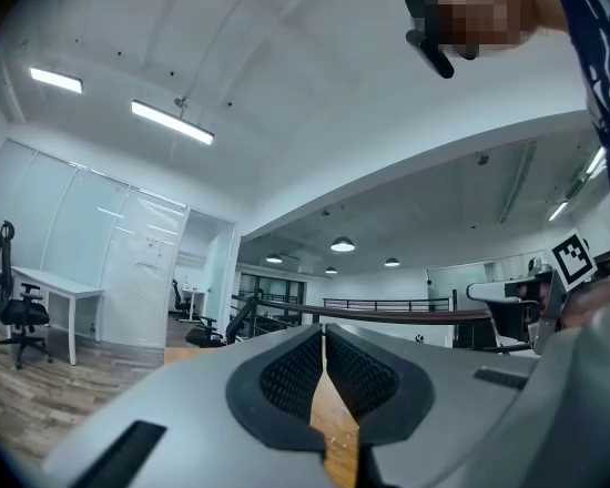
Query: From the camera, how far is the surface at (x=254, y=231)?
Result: around 3.01 m
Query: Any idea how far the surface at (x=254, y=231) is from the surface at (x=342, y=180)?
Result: around 1.92 m
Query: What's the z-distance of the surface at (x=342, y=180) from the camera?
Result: around 1.67 m
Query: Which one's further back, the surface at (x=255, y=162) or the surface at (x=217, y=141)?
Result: the surface at (x=255, y=162)
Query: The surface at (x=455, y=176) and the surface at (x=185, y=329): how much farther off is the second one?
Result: around 0.90 m
